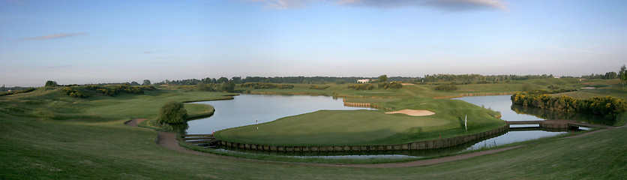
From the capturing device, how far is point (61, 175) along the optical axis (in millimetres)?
9312

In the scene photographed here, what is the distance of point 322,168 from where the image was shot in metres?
17.9

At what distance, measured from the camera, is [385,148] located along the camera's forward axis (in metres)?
28.5

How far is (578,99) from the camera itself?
2362 inches

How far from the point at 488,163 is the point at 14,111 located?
45934mm

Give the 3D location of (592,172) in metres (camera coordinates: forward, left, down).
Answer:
(10.03, -8.61, 2.56)

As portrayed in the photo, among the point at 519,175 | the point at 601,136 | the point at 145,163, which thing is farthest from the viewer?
the point at 601,136

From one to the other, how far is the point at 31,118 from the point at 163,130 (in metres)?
12.9

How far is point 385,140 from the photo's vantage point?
30.5 meters

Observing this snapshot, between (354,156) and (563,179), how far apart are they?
58.7 feet

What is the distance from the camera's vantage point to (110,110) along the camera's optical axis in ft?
194

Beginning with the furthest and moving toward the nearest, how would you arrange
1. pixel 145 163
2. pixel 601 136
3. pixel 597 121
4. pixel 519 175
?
pixel 597 121 → pixel 601 136 → pixel 145 163 → pixel 519 175

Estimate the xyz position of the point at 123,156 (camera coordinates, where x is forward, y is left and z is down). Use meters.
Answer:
(16.28, 9.54, 3.33)

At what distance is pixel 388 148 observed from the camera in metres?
28.6

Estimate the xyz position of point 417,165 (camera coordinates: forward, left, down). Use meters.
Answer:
(19.34, -6.19, 4.49)

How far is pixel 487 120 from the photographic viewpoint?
42250 millimetres

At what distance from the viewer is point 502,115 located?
5862cm

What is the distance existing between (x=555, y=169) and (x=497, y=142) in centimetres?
2397

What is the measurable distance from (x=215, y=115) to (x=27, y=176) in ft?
168

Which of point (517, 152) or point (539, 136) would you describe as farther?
point (539, 136)

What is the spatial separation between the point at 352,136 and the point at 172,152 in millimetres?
16828

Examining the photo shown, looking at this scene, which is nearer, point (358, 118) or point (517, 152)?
point (517, 152)
